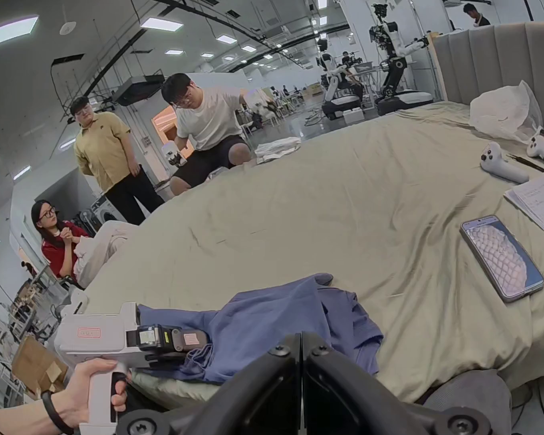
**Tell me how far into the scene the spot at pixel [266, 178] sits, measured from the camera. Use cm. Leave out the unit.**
83.9

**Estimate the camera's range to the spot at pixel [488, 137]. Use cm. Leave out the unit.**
41.5

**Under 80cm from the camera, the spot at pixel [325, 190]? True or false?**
True

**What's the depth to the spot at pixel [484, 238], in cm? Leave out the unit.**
22.4

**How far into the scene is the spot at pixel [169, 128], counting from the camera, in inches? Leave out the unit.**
267.0

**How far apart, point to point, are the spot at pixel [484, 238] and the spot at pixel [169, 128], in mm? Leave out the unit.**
8115

